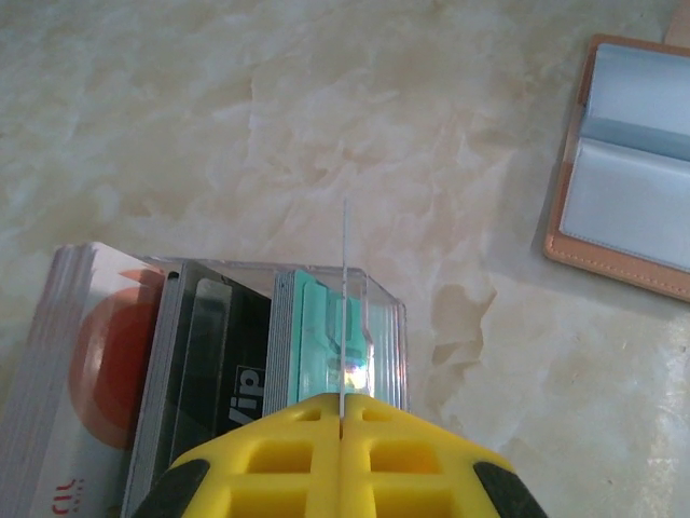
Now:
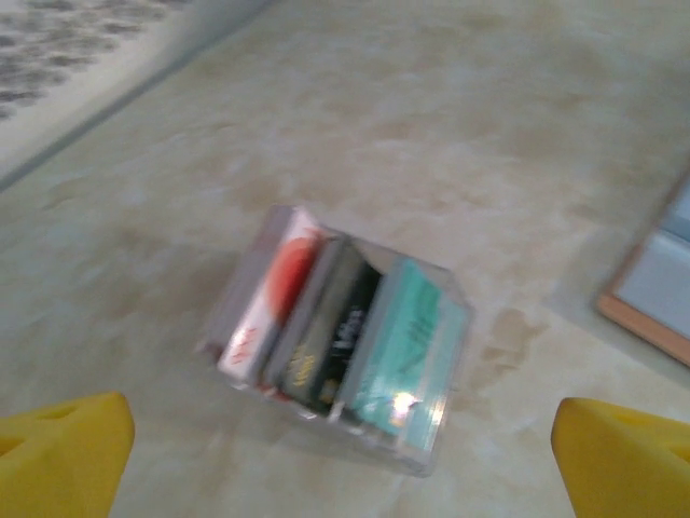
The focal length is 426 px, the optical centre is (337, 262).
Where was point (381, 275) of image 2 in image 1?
[270, 303]
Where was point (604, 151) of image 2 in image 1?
[491, 60]
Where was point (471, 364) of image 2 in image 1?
[421, 376]
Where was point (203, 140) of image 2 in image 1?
out of view
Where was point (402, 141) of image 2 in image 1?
[249, 104]
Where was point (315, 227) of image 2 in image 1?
[139, 265]
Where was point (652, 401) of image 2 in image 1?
[639, 350]
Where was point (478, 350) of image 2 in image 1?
[423, 354]
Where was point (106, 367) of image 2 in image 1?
out of view
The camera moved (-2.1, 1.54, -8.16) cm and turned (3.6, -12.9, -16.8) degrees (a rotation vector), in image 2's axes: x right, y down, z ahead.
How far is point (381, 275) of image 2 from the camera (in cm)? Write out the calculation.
In image 1: (270, 303)
Lens distortion: small
Without the rotation = (270, 303) rotated by (-3.6, 12.9, 16.8) degrees = (352, 322)
Disparity in y = 322 − 275 = 47 px
Pixels from centre = 322 − 262 = 60 px
Depth = (focal length × move down − pixels from centre × move ahead) / disparity = (426 × 1.54 − 60 × (-8.16)) / 47 = (656.04 − (-489.6)) / 47 = 1145.64 / 47 = 24.4 cm
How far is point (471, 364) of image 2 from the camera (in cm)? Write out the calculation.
In image 1: (421, 376)
Lens distortion: small
Without the rotation = (421, 376) rotated by (-3.6, 12.9, 16.8) degrees = (483, 449)
Disparity in y = 449 − 364 = 85 px
Pixels from centre = 449 − 262 = 187 px
Depth = (focal length × move down − pixels from centre × move ahead) / disparity = (426 × 1.54 − 187 × (-8.16)) / 85 = (656.04 − (-1525.92)) / 85 = 2181.96 / 85 = 25.7 cm
